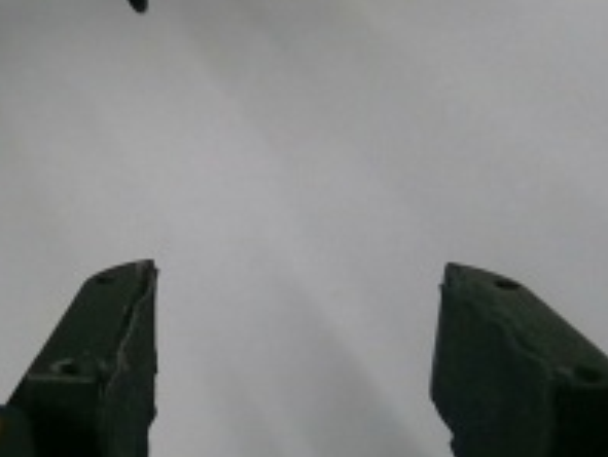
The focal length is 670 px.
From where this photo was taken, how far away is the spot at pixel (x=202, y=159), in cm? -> The depth is 23.5 cm.
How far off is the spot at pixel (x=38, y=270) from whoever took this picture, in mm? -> About 216 mm.
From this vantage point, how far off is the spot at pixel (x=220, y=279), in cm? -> I'd estimate 20.5 cm.
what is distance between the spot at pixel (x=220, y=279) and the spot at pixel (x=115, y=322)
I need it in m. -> About 0.123 m, straight-line.
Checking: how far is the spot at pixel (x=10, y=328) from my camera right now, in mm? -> It's 204 mm away.
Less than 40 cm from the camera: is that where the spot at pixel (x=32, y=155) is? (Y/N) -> Y
